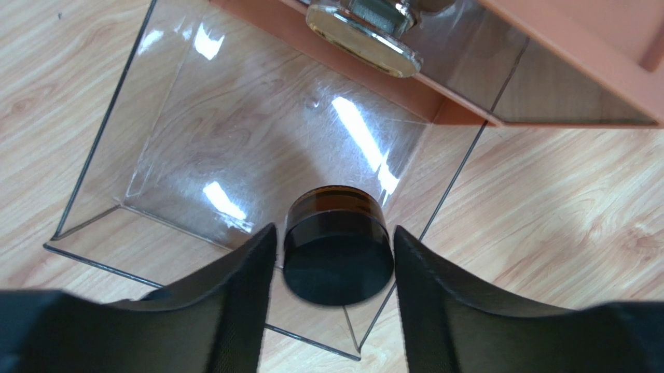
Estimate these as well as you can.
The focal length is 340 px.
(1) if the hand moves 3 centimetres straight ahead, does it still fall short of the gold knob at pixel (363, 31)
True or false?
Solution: False
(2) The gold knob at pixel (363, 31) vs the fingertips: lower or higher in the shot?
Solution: Higher
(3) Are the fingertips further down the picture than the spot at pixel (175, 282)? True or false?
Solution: False
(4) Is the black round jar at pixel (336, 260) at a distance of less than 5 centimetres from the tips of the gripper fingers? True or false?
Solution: True
